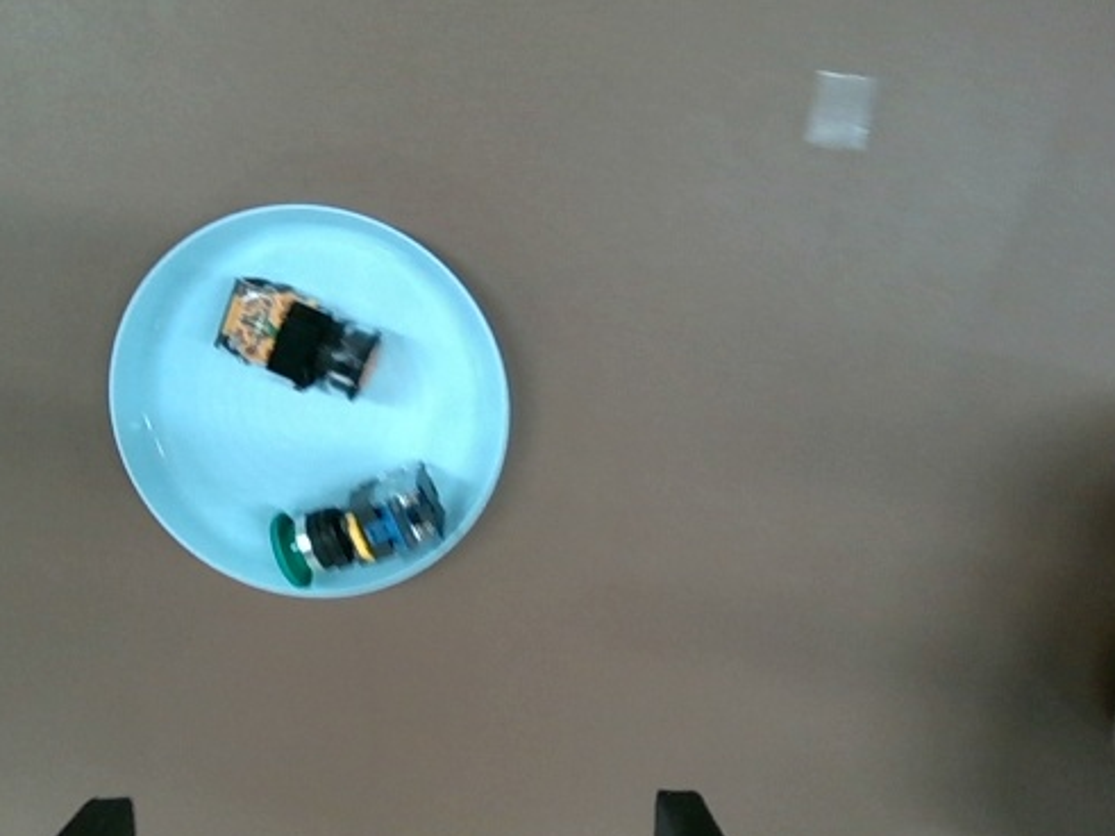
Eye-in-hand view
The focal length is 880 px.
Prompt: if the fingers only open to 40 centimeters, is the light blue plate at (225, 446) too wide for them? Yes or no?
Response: no

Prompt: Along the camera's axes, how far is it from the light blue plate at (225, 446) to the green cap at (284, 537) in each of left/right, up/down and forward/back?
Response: right: 3 centimeters; down: 4 centimeters; back: 1 centimeter

